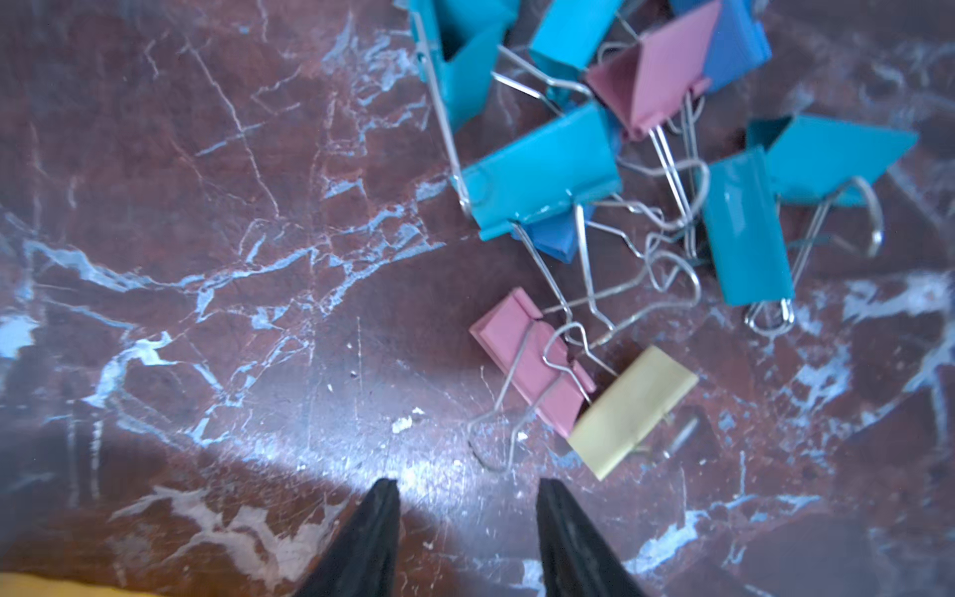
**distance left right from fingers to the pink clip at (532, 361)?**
right: 25 millimeters

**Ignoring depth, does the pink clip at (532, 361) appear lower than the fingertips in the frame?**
no

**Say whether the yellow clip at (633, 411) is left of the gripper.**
no

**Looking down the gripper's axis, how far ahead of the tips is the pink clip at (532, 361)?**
about 45 millimeters

